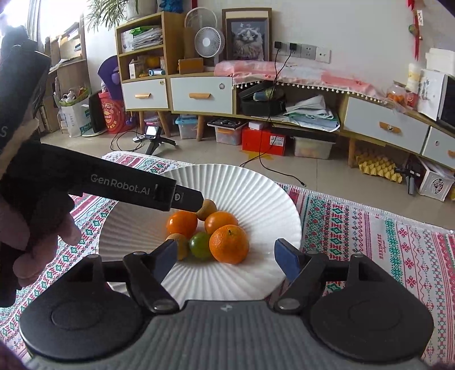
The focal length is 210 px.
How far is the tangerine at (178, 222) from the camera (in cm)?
23.1
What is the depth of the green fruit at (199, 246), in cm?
21.0
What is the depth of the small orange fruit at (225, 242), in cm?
18.9
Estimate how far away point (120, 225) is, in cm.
21.7
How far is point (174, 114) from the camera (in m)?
1.218
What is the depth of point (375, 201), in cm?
77.4
